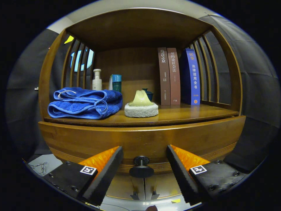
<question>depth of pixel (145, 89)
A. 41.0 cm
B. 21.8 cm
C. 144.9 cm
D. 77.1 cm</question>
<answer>A.</answer>
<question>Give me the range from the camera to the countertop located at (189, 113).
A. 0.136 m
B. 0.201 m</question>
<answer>B.</answer>
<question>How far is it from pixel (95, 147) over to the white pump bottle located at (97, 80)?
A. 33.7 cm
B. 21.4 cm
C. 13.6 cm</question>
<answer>A.</answer>
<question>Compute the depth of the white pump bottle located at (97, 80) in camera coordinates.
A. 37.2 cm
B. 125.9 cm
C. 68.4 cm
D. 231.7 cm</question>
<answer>A.</answer>
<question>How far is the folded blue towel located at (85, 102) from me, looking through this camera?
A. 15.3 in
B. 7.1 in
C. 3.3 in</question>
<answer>B.</answer>
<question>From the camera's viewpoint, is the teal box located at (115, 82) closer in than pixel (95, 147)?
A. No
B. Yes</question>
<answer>A.</answer>
